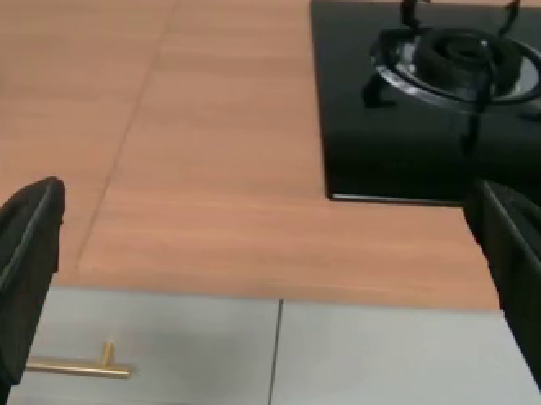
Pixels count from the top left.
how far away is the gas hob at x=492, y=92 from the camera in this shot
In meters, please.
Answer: 0.588 m
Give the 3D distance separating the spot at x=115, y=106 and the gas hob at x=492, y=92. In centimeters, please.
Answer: 39.6 cm
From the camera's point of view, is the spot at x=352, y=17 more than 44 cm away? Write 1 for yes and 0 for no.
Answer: 1
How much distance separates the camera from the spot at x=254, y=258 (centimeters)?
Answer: 40.8 cm
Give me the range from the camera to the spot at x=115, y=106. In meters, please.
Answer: 0.529 m
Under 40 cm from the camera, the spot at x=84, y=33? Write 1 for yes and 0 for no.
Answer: 0
